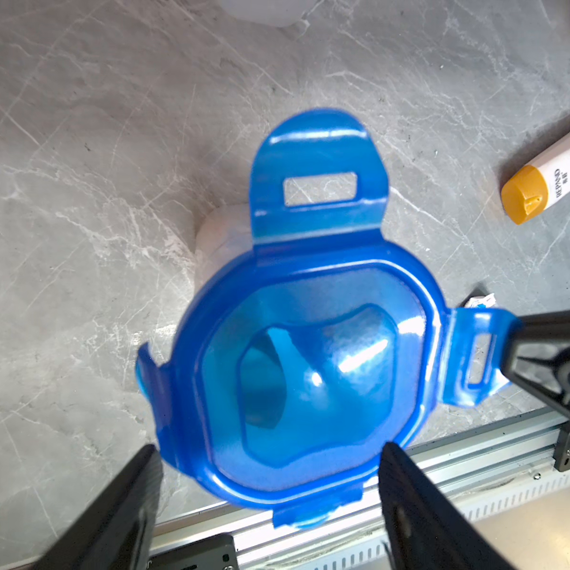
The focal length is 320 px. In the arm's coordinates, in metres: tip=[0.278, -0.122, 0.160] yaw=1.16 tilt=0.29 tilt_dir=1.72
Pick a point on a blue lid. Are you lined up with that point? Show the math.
Blue lid: at (312, 375)
Spot straight below the gripper: (273, 460)
Gap right in the image: about 0.011 m
Gap up in the image: about 0.027 m
Image right, in the arm's axes = (cos(yaw), sin(yaw)) = (cos(1.16), sin(1.16)) = (0.399, 0.917)
Image up, in the arm's axes = (-sin(yaw), cos(yaw)) = (-0.917, 0.399)
Move = gap right * image right + gap up * image up = 0.011 * (0.399, 0.917) + 0.027 * (-0.917, 0.399) = (-0.020, 0.021) m
Target = tip + move = (0.278, -0.122) + (-0.020, 0.021) = (0.258, -0.101) m
Distance to move = sqrt((-0.020)^2 + 0.021^2) = 0.029 m
Lined up (within 0.02 m)? 0.029 >= 0.02, so no
